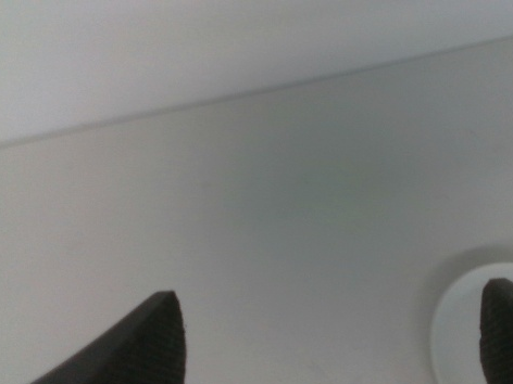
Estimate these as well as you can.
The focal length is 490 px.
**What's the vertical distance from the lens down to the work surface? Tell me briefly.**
The lens's height over the work surface is 48.9 centimeters.

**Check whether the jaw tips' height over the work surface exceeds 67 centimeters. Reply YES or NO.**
NO.

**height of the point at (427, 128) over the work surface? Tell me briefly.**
Measured up from the work surface, the point at (427, 128) is at 0.0 centimeters.

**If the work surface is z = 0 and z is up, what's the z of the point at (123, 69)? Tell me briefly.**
Measured up from the work surface, the point at (123, 69) is at 9.3 centimeters.

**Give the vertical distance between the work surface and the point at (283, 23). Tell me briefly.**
Measured up from the work surface, the point at (283, 23) is at 11.5 centimeters.

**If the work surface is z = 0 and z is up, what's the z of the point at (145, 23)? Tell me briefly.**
Measured up from the work surface, the point at (145, 23) is at 14.8 centimeters.

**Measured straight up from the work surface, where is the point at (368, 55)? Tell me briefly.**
The point at (368, 55) is 3.9 centimeters above the work surface.

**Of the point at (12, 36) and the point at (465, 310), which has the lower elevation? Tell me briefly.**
The one that's lower is the point at (465, 310).

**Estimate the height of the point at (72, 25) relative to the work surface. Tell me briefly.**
Relative to the work surface, the height of the point at (72, 25) is 16.0 centimeters.

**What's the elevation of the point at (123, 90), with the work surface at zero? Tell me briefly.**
Relative to the work surface, the height of the point at (123, 90) is 6.1 centimeters.

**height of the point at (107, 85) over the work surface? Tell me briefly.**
Measured up from the work surface, the point at (107, 85) is at 7.5 centimeters.

